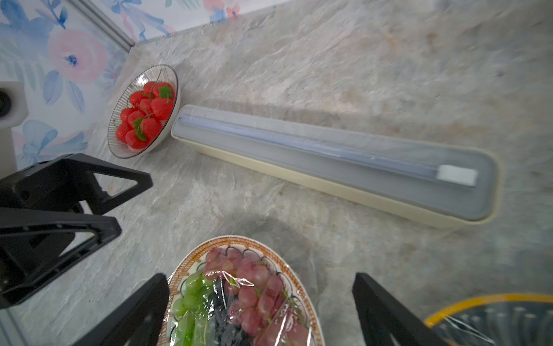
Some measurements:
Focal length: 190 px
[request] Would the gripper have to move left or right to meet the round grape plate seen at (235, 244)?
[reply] left
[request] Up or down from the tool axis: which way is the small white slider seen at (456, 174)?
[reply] up
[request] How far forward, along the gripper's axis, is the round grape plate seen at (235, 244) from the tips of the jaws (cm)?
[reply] 10.8 cm
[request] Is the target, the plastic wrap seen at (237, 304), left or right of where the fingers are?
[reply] left
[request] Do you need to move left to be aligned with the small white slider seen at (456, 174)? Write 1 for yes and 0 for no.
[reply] 0
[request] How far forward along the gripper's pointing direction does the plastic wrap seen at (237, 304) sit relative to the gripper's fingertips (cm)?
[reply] 5.8 cm
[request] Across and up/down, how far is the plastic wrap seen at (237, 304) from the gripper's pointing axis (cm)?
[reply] 2.9 cm left, 11.2 cm down
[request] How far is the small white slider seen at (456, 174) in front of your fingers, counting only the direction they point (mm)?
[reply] 62 mm
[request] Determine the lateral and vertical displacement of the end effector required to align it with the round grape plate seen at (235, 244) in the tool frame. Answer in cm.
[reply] 3.7 cm left, 8.6 cm down
